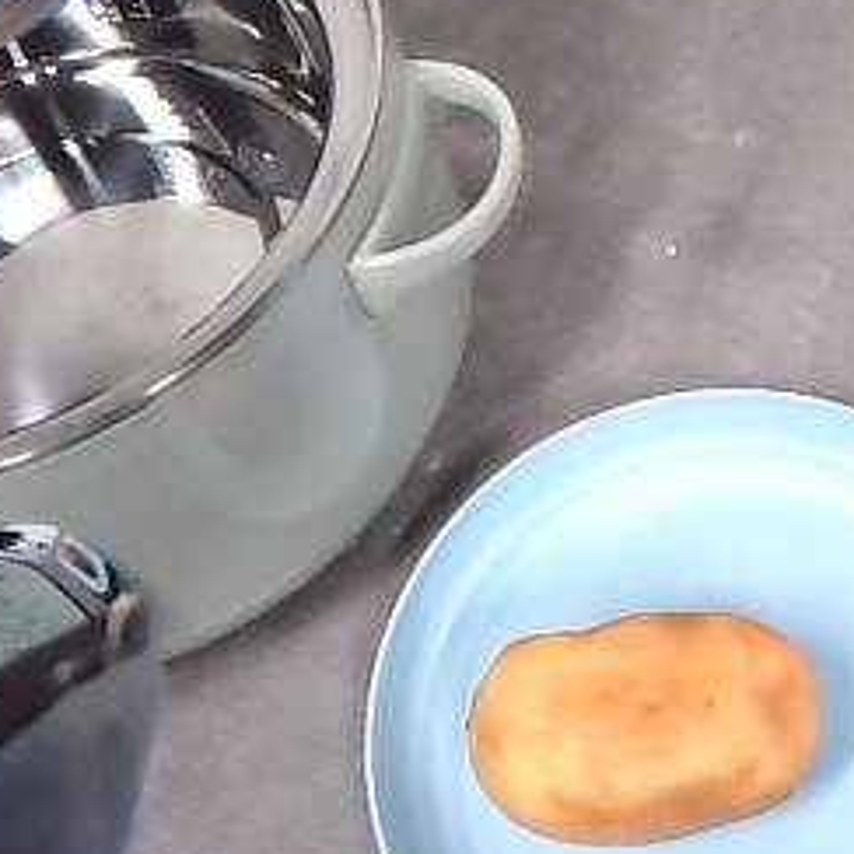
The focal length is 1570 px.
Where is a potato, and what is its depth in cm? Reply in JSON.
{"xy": [656, 726], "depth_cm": 39.8}
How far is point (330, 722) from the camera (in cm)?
46.4
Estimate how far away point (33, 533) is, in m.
0.381
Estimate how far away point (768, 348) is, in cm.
52.1
